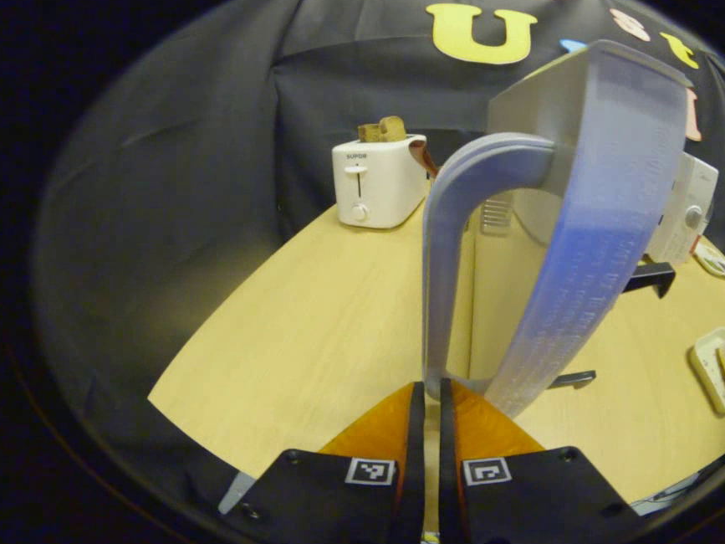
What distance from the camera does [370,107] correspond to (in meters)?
0.675

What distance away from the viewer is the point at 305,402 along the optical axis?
0.217 meters

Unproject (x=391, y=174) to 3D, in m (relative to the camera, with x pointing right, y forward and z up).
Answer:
(0.041, 0.411, 0.181)

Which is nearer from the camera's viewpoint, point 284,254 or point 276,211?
point 284,254

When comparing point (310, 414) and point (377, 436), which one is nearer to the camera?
point (377, 436)

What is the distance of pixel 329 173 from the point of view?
2.705 feet

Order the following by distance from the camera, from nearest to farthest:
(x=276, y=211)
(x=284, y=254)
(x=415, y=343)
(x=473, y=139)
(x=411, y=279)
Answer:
(x=415, y=343), (x=411, y=279), (x=284, y=254), (x=473, y=139), (x=276, y=211)

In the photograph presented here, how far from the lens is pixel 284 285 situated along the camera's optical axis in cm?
37.2

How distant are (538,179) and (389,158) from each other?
378mm

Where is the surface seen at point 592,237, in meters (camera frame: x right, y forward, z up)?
(0.057, 0.048, 0.011)

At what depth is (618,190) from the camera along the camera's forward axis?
3.9 cm

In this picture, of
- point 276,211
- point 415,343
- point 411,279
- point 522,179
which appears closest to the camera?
point 522,179

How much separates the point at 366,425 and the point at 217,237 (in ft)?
2.388

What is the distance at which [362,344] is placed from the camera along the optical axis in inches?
10.62

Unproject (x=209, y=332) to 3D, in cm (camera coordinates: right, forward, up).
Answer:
(-20.7, 30.2, -8.6)

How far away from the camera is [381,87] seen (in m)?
0.628

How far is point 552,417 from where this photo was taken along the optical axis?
0.158m

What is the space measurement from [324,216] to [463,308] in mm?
389

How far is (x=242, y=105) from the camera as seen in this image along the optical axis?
0.590 meters

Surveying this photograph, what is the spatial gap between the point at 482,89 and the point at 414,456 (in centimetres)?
89.6

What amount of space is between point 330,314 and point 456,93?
764 mm

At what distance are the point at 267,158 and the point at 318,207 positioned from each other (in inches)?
10.58
